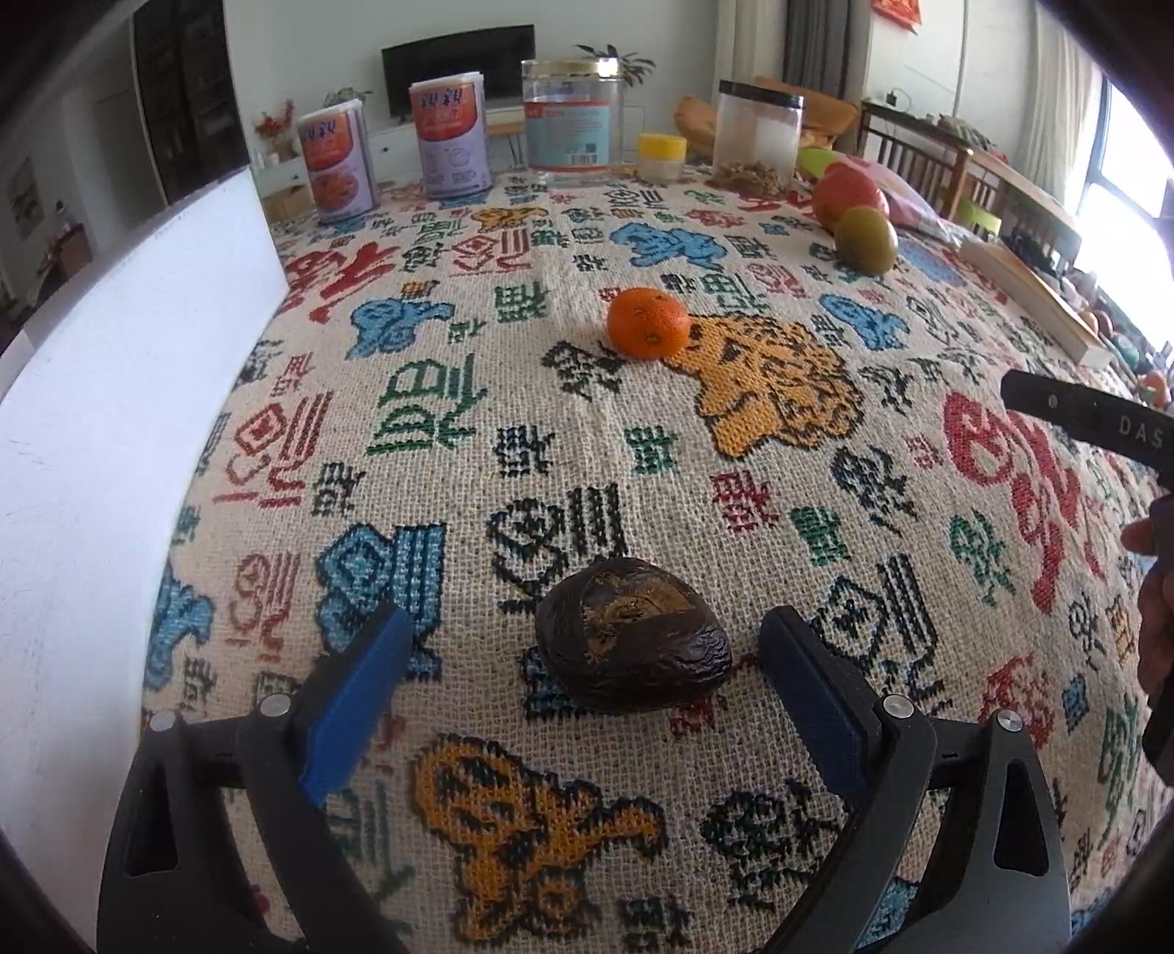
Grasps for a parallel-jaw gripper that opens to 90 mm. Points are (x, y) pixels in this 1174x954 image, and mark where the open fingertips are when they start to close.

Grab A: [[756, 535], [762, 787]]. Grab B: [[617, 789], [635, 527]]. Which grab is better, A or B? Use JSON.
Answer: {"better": "B", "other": "misses"}

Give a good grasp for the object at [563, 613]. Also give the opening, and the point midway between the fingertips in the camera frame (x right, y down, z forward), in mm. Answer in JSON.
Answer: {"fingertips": [[500, 615], [745, 671]], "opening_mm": 62, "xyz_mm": [10, 39, 104]}

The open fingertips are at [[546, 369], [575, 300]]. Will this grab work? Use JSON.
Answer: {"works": false, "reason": "misses"}

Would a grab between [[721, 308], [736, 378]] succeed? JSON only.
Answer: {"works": false, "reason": "misses"}

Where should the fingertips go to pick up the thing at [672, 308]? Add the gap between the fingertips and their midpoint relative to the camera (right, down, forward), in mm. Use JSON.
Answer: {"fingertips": [[568, 322], [727, 364]], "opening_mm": 70, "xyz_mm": [26, -60, 178]}

